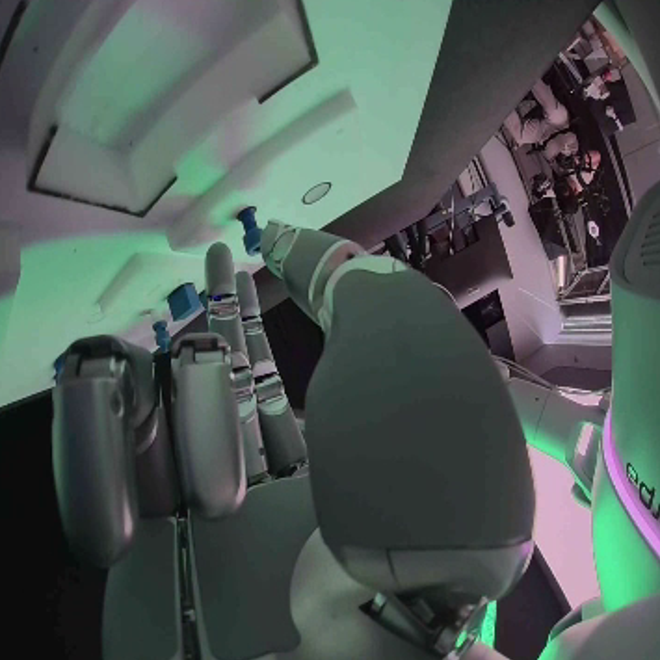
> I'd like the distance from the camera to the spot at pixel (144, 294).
14.2 cm
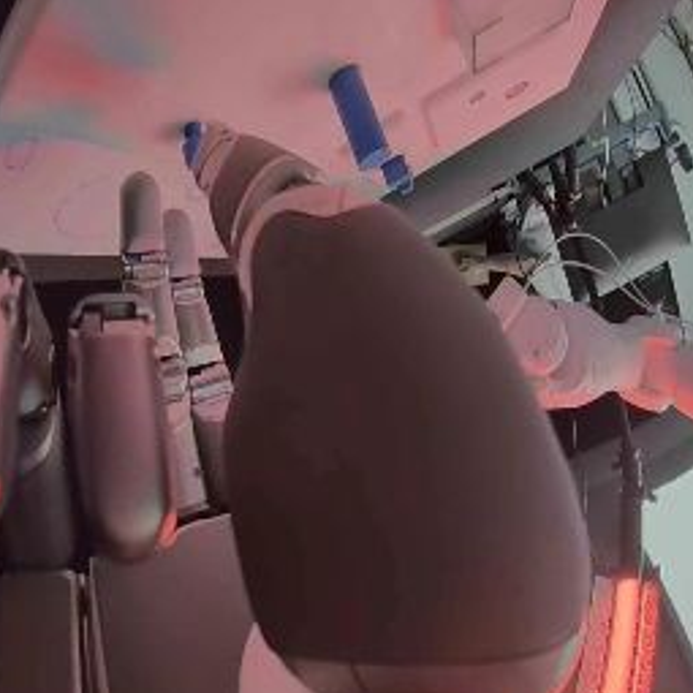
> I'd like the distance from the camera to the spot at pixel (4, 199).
11.6 cm
